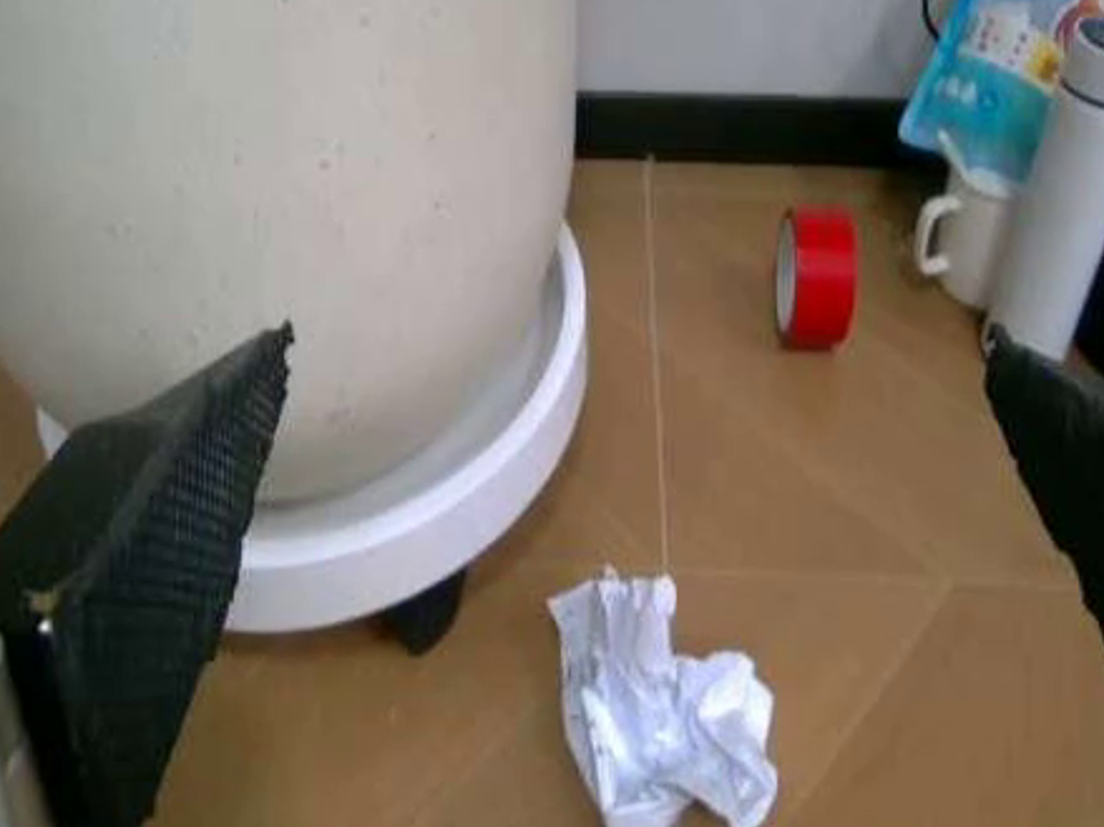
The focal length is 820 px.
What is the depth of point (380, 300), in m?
0.401
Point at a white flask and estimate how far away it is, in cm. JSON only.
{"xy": [1080, 177], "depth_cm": 59.4}
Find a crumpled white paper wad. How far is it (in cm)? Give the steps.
Pixel: (670, 717)
Edge pixels: (564, 728), (769, 689)
Apparent size = sqrt((769 - 564)^2 + (728 - 689)^2) = 209 px
True size ≈ 13.1 cm
Depth = focal length * true size / apparent size = 820 * 13.1 / 209 = 51.4 cm
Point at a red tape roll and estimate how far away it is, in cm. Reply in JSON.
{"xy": [818, 275], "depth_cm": 66.4}
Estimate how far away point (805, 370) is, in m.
0.701
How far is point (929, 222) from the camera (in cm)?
71.3
